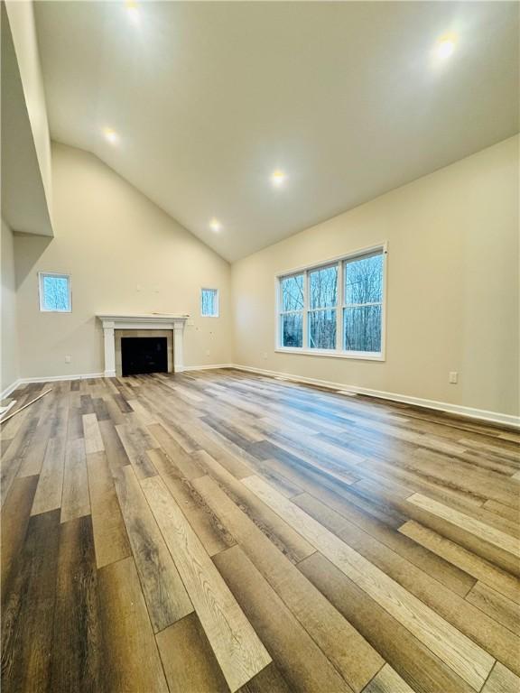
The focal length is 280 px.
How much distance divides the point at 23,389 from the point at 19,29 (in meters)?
4.42

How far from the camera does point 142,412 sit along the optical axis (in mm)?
3162

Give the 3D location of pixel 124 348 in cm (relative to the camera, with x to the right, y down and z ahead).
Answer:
(-296, 5, 601)

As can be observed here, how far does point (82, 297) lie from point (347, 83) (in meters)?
5.48

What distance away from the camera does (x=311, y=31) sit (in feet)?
7.99

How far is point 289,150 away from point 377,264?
197cm

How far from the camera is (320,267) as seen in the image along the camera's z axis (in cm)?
495

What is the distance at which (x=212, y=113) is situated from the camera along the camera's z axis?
3.58 m

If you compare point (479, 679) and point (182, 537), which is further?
point (182, 537)

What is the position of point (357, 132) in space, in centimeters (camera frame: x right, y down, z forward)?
(111, -245, 316)

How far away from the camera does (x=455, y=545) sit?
1.21m

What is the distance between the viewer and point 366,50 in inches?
96.0

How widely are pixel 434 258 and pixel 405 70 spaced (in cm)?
181

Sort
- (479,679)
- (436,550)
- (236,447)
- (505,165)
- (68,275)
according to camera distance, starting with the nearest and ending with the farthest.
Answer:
1. (479,679)
2. (436,550)
3. (236,447)
4. (505,165)
5. (68,275)

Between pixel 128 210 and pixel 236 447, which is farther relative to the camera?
pixel 128 210

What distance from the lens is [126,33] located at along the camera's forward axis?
302 cm

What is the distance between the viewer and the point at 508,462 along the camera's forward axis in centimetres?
197

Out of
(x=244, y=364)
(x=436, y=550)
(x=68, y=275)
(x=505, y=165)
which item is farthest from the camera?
(x=244, y=364)

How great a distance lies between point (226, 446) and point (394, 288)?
3.00 m

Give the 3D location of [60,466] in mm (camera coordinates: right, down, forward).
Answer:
(-1386, 835, 1914)

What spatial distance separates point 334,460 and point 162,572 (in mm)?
1289

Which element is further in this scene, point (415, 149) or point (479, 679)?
point (415, 149)

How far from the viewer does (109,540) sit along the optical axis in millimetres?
1230
